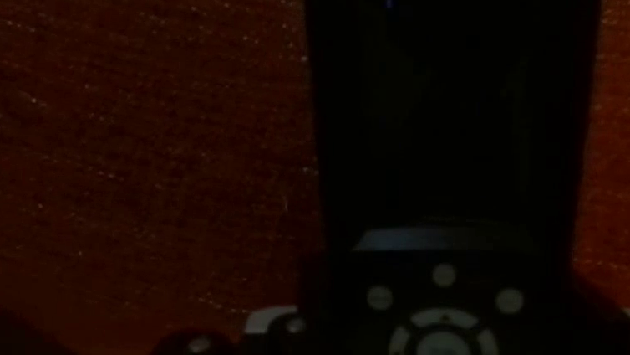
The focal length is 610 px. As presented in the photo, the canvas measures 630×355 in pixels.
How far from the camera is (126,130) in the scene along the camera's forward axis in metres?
0.232

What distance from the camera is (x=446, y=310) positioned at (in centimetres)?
13.7

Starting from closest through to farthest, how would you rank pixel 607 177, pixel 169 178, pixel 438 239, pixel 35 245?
pixel 438 239 < pixel 607 177 < pixel 169 178 < pixel 35 245

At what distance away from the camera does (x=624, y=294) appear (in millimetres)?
218

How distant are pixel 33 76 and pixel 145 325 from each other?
11.0 centimetres

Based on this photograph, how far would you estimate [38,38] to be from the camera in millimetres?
232

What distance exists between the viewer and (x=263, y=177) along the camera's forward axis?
8.92 inches

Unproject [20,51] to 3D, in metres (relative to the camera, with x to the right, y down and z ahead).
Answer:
(-0.109, -0.046, 0.233)

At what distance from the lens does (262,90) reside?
0.224m

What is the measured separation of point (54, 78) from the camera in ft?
0.763

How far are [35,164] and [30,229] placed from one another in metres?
0.029

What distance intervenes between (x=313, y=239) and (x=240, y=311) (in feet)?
0.149

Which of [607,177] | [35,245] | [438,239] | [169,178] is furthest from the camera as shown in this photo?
[35,245]

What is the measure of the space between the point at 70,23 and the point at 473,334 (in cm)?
18.3

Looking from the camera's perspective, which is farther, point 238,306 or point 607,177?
point 238,306

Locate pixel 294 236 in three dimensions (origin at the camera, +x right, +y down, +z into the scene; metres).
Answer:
(-0.008, 0.022, 0.230)

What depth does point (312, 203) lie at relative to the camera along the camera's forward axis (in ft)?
0.742

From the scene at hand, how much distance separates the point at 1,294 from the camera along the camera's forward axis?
0.922ft

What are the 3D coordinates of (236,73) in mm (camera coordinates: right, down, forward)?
(-28, -37, 226)

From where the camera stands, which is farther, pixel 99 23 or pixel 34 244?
pixel 34 244

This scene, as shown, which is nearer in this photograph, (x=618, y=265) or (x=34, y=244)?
(x=618, y=265)

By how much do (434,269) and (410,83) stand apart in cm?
4.1

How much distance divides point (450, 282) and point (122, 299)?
0.550 ft
